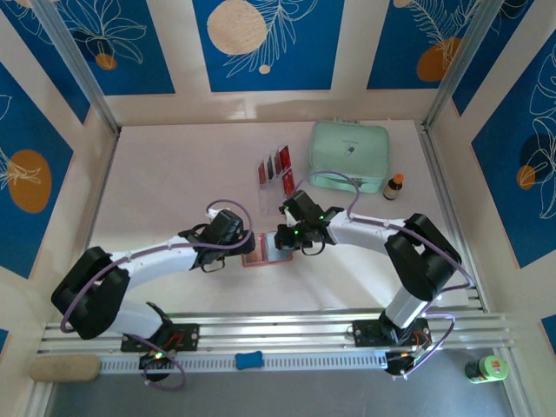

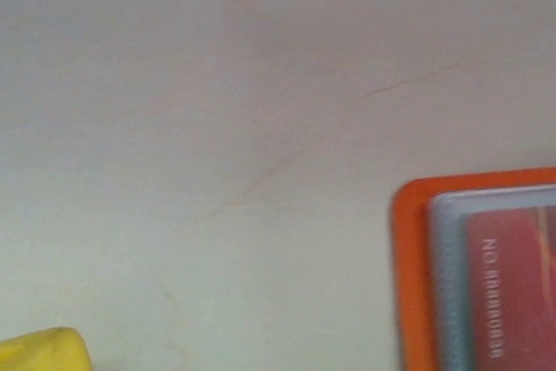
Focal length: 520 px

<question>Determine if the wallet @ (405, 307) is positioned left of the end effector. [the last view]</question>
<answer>Nope</answer>
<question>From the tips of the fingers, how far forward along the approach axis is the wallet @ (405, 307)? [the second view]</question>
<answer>27 mm</answer>
